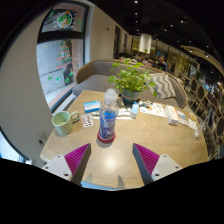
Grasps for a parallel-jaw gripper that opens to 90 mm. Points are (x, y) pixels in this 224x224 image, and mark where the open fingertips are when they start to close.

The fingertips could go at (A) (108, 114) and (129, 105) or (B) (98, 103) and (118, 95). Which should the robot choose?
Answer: B

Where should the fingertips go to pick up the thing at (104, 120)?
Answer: [[100, 95], [120, 107]]

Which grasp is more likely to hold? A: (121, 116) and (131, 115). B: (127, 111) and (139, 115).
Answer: B

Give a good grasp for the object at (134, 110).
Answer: [[129, 109], [138, 112]]

